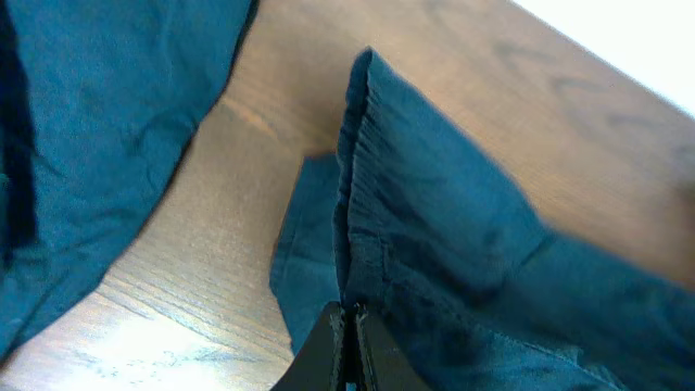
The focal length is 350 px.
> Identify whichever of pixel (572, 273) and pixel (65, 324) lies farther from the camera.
Pixel (572, 273)
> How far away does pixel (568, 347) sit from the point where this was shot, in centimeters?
Roughly 35.9 cm
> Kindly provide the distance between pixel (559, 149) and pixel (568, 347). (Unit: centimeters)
Roughly 23.4 cm
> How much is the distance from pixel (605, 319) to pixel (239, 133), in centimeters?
Roughly 44.9 cm
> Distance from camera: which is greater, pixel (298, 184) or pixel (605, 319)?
Pixel (605, 319)
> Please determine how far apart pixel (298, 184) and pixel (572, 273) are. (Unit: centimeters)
Roughly 33.0 cm
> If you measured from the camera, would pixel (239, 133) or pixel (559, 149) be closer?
Pixel (239, 133)
